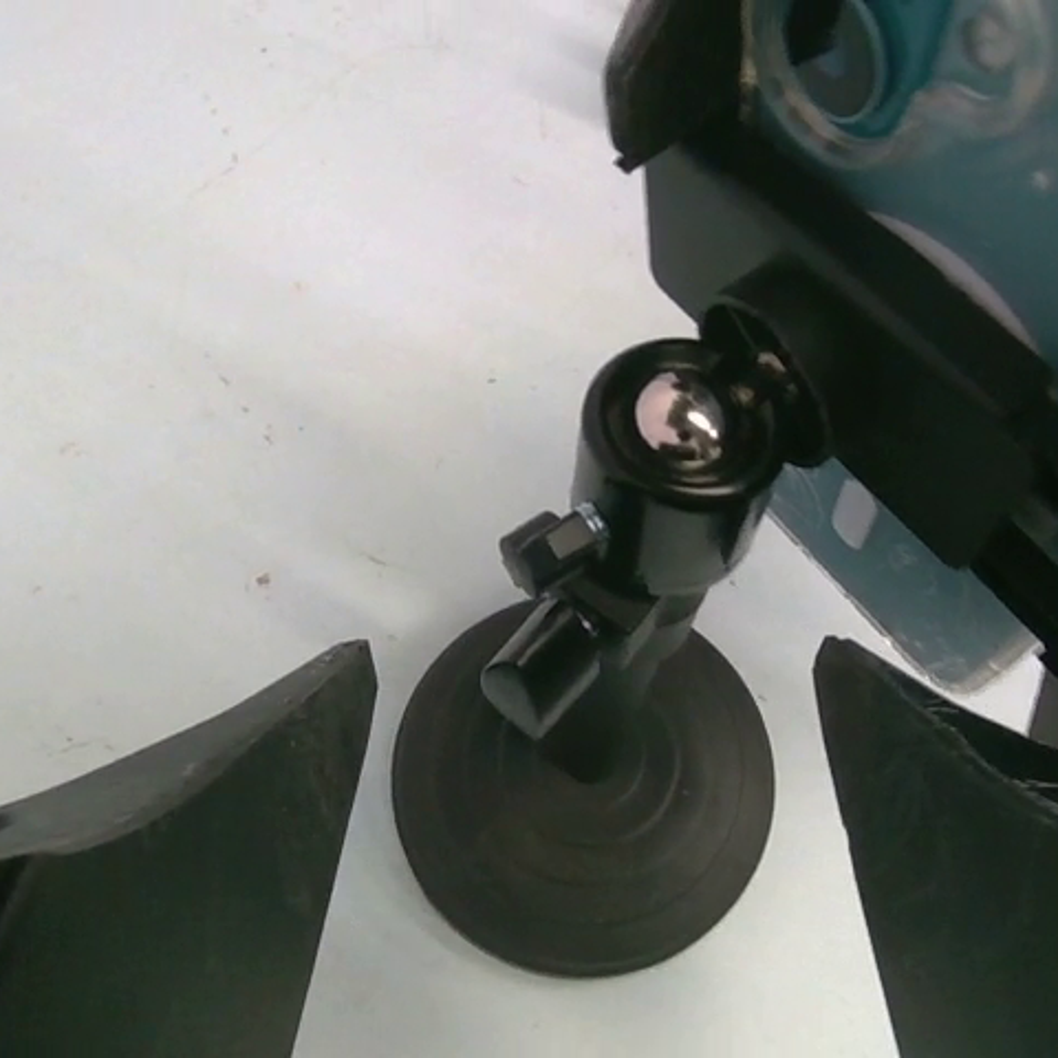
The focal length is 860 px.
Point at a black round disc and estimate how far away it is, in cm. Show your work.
Pixel: (576, 880)
Edge pixels: (392, 763), (767, 831)
Apparent size = √((767 − 392)² + (831 − 763)²) = 381 px
True size ≈ 11.5 cm
Distance from the camera = focal length × true size ÷ apparent size = 860 × 11.5 ÷ 381 = 26.0 cm
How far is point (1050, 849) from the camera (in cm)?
7.1
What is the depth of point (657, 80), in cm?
10.3
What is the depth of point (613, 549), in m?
0.111
